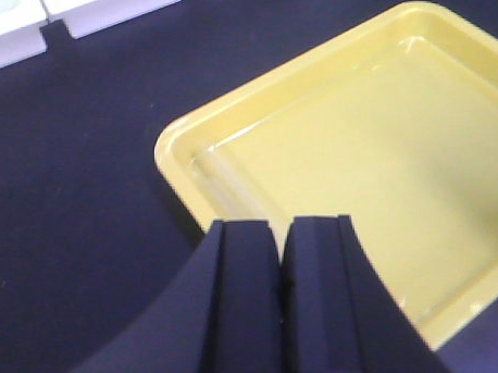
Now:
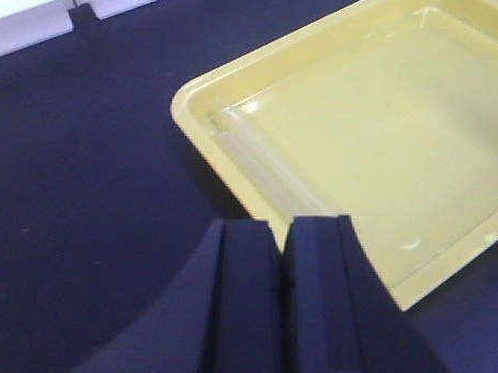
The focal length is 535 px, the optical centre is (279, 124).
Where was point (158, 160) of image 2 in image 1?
[141, 206]
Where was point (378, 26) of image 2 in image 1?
[365, 57]
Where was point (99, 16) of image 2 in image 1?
[74, 36]
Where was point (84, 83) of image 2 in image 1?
[60, 114]
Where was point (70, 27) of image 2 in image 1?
[43, 48]
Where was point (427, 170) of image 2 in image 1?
[413, 222]
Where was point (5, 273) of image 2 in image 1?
out of view
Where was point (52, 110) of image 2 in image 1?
[28, 145]
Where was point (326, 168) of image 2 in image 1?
hidden
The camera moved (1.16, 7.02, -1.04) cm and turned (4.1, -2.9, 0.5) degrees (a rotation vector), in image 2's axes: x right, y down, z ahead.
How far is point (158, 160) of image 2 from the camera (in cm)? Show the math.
In image 1: (141, 206)
Lens distortion: small
Corrected for the turn = (141, 206) rotated by (-4.1, 2.9, -0.5) degrees = (169, 246)
Parallax in y = 246 − 160 = 86 px
Pixels from centre = 246 − 124 = 122 px
Depth = (focal length × move down − pixels from centre × move ahead) / parallax = (535 × 7.02 − 122 × (-1.04)) / 86 = (3755.7 − (-126.88)) / 86 = 3882.58 / 86 = 45.1 cm
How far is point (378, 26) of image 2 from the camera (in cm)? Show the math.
In image 1: (365, 57)
Lens distortion: small
Corrected for the turn = (365, 57) rotated by (-4.1, 2.9, -0.5) degrees = (392, 94)
Parallax in y = 94 − 26 = 68 px
Pixels from centre = 94 − 124 = -30 px
Depth = (focal length × move down − pixels from centre × move ahead) / parallax = (535 × 7.02 − (-30) × (-1.04)) / 68 = (3755.7 − 31.2) / 68 = 3724.5 / 68 = 54.8 cm
